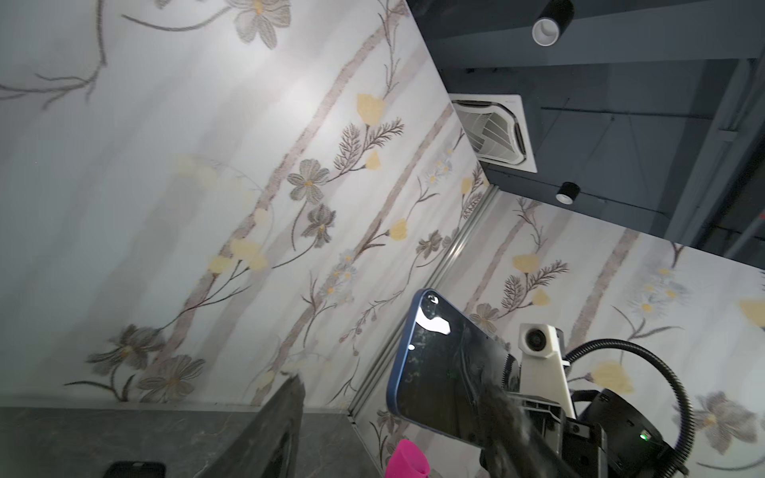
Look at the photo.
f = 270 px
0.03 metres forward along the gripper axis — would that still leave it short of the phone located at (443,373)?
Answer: Yes
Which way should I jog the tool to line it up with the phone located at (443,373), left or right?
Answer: Right!
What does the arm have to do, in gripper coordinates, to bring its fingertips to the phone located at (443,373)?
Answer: 0.034 metres to the right, 0.060 metres down and 0.053 metres forward
